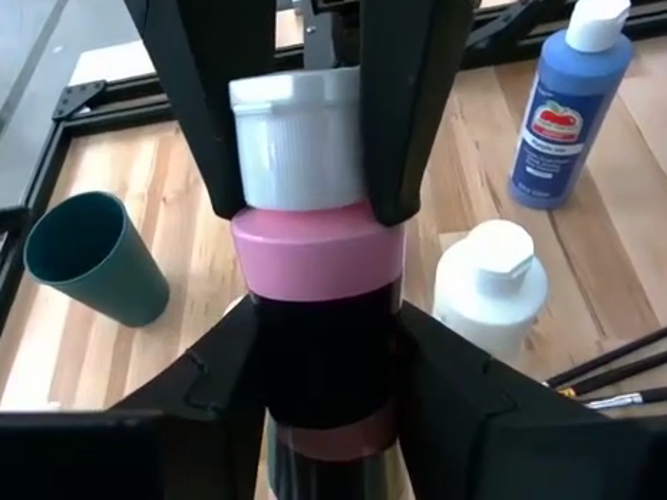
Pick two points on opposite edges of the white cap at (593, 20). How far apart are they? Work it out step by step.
Physical span ≈ 2.8 cm
Edges: (572, 13), (621, 29)
Span in pixels = sqrt((621 - 572)^2 + (29 - 13)^2) = 52 px
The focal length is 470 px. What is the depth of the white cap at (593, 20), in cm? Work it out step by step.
Depth = focal length * physical span / span in pixels = 470 * 2.8 / 52 = 25.3 cm
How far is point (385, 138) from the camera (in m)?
0.07
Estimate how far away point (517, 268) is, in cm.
19.4
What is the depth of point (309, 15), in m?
0.57
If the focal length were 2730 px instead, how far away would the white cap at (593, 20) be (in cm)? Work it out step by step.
Depth = focal length * physical span / span in pixels = 2730 * 2.8 / 52 = 147.0 cm
